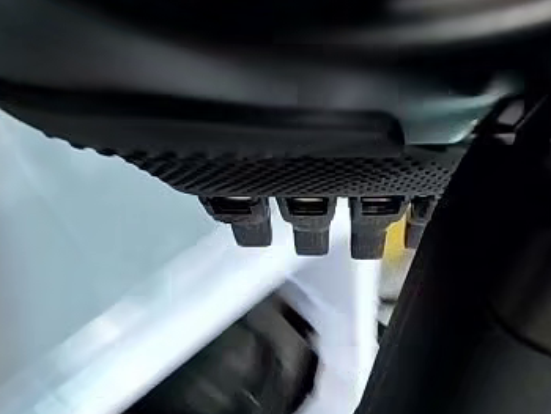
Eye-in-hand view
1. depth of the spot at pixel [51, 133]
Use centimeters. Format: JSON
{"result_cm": 6.9}
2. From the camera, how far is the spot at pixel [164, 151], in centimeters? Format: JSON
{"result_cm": 6.9}
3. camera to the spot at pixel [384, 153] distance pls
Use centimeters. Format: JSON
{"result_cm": 6.4}
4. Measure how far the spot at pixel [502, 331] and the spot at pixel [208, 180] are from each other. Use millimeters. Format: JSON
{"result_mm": 57}
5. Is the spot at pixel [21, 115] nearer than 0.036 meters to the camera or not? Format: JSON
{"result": false}
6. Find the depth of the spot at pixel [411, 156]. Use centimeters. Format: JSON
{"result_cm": 6.8}
